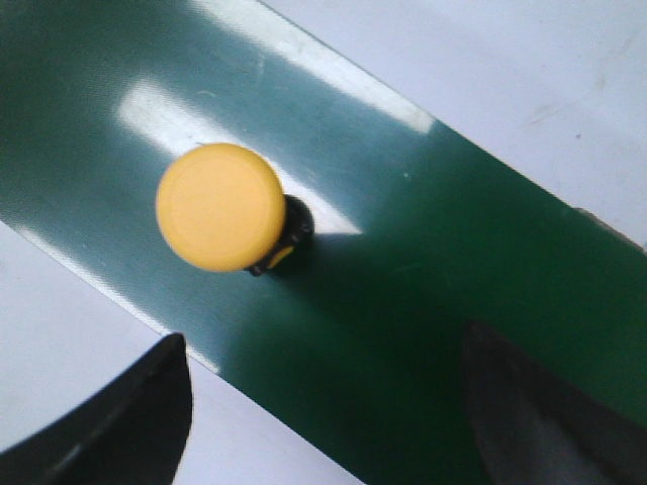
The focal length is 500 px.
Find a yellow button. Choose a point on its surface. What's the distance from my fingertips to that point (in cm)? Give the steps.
Where the fingertips would meet: at (333, 367), depth ~ 11.7 cm
Yellow button: at (220, 199), depth ~ 12.1 cm
Ahead = object depth - fingertip depth = 12.1 - 11.7 = 0.4 cm
Right of the fingertips ~ -2.7 cm
Down from the fingertips ~ -4.0 cm
Total distance = sqrt(ahead**2 + right**2 + down**2) = sqrt(0.4**2 + (-2.7)**2 + (-4.0)**2) = 4.8 cm
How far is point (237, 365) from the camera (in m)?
0.21
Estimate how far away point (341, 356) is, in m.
0.21
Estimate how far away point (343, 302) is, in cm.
21.4
